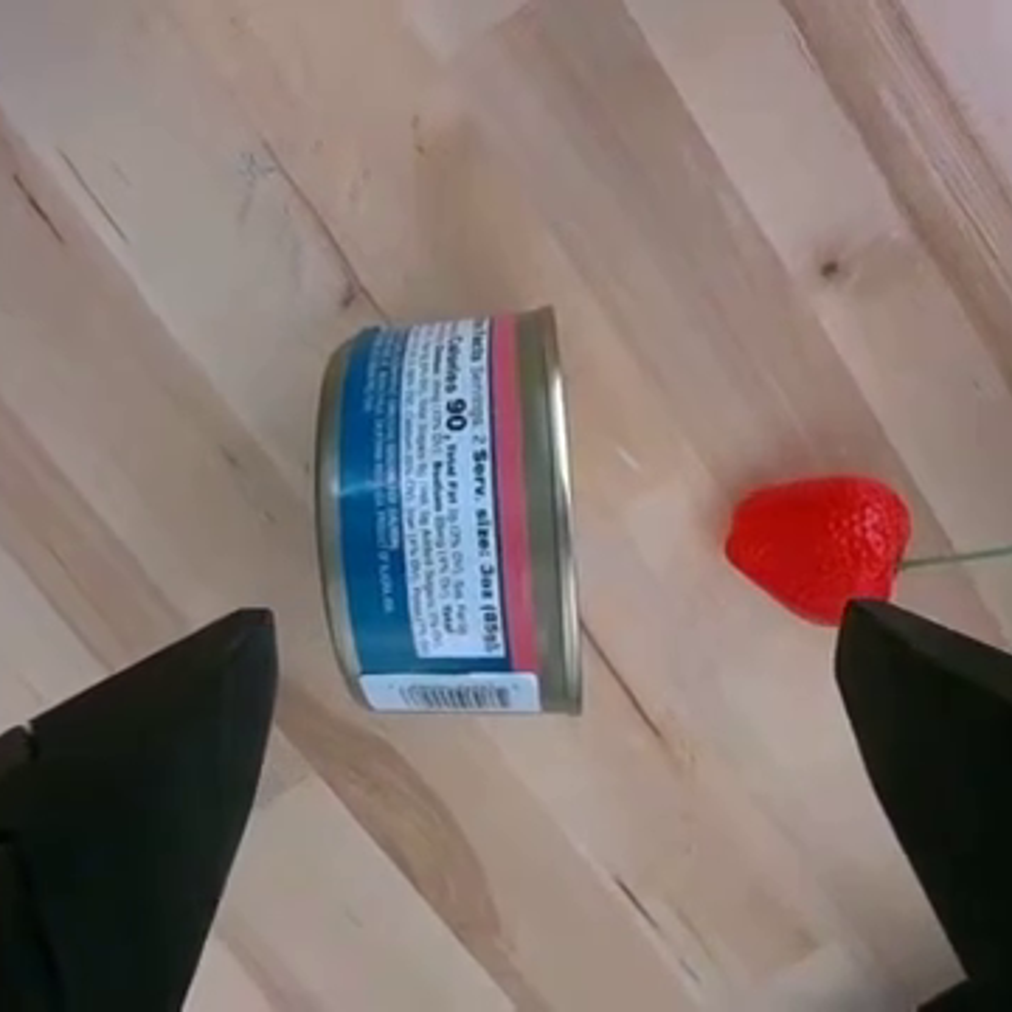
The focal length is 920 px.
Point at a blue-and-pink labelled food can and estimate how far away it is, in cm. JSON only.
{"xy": [445, 482], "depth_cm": 15.7}
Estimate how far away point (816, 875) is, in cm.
26.5
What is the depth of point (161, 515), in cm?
23.5
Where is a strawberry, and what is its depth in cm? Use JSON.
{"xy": [819, 532], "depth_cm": 21.3}
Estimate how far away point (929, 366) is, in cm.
23.5
